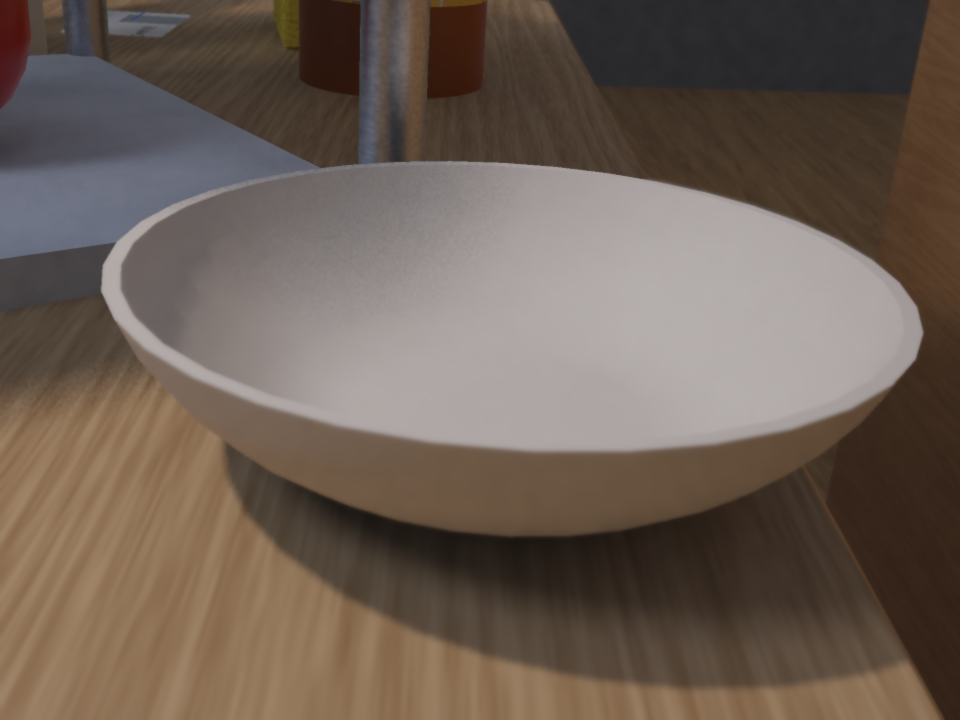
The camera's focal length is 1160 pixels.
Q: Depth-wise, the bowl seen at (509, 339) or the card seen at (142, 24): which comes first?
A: the bowl
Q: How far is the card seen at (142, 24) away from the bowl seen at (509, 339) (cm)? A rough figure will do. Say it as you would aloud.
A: forty-eight centimetres
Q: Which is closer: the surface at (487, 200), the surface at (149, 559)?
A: the surface at (149, 559)
